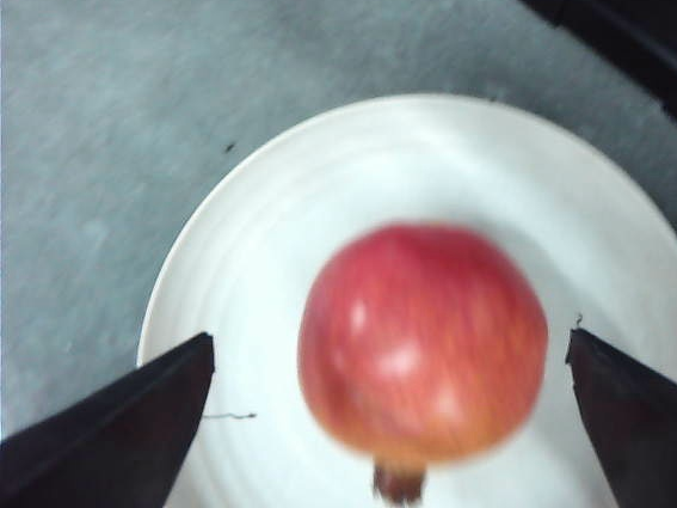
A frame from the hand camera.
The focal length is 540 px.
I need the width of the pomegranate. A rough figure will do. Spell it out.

Eight centimetres

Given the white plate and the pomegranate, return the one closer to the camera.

The pomegranate

